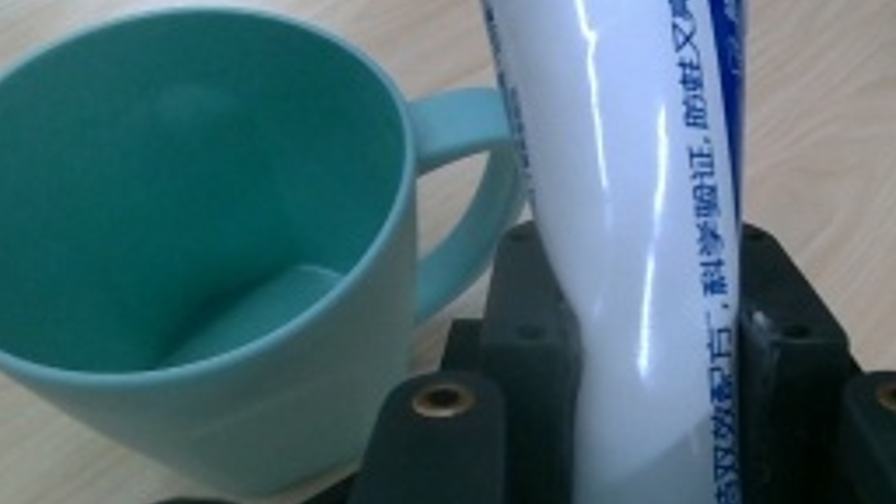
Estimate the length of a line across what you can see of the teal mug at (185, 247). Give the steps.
True size ≈ 9.0 cm
Endpoints: (84, 422), (313, 29)
Size in pixels = sqrt((313 - 84)^2 + (422 - 29)^2) = 455 px
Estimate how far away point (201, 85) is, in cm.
17.3
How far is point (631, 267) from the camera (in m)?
0.082
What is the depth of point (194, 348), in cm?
21.9
